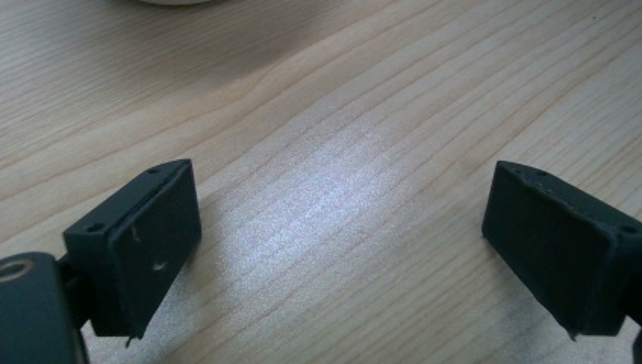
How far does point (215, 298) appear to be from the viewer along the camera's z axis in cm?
9.1

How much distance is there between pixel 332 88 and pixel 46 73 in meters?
0.11

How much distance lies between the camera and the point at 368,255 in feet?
0.32

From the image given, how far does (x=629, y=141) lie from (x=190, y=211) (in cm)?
14.6

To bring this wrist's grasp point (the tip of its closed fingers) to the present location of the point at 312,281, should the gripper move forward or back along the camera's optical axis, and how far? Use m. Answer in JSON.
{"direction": "back", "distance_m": 0.018}

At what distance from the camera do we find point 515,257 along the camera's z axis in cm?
8.1

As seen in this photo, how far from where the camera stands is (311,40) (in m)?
0.13

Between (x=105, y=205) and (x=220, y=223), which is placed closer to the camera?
(x=105, y=205)

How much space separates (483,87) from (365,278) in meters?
0.09

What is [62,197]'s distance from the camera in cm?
10.2

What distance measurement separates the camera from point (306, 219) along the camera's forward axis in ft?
0.33

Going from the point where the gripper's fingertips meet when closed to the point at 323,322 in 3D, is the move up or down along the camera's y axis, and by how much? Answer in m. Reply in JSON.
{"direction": "down", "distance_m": 0.036}

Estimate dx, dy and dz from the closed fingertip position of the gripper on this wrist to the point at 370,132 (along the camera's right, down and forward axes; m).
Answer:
(0.007, -0.019, 0.002)

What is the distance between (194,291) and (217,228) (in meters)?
0.02

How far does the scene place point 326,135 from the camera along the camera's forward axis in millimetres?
113

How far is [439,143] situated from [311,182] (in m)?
0.05

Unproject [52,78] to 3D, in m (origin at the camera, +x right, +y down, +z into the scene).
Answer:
(-0.100, -0.039, 0.121)

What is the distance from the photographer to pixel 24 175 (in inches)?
4.12

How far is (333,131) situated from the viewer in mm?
114

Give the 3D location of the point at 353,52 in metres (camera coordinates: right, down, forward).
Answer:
(0.013, -0.051, 0.128)

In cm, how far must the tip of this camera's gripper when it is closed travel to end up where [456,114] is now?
4.7

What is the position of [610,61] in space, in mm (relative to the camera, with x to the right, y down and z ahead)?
(115, -48, 129)

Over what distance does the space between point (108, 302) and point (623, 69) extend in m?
0.18

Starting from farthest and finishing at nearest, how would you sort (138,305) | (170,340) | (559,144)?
(559,144) → (170,340) → (138,305)

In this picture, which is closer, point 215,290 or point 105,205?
point 105,205

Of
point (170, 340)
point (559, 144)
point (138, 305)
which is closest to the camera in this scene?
point (138, 305)
